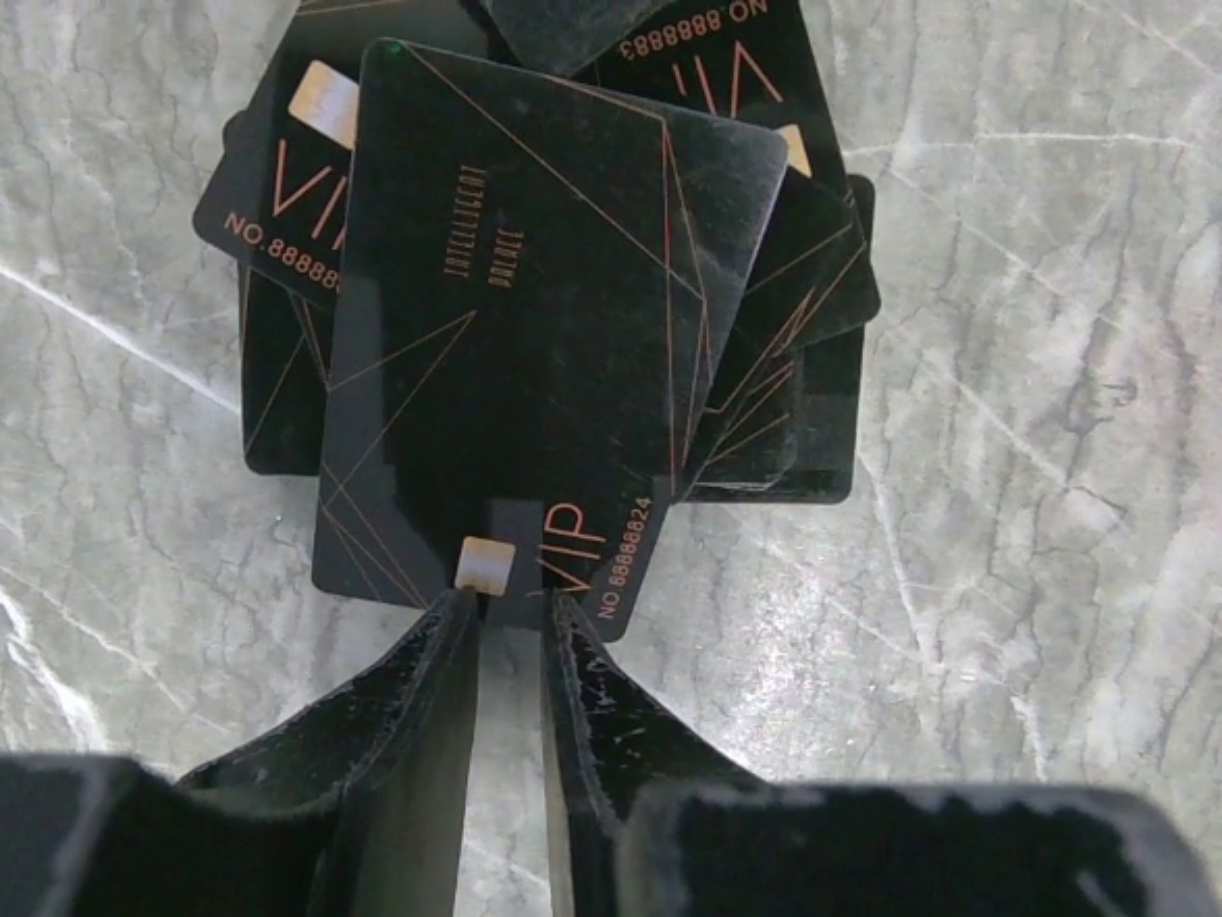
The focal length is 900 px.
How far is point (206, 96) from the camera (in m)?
0.136
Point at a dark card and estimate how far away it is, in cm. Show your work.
Pixel: (555, 213)
Opposite edges: (337, 310), (705, 396)
Size in pixels = √((705 - 337)² + (396 - 310)²) = 378 px
True size ≈ 5.7 cm
Distance from the camera = focal length · true size / size in pixels = 900 · 5.7 / 378 = 13.6 cm
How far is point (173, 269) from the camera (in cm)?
14.1
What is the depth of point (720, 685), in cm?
15.9
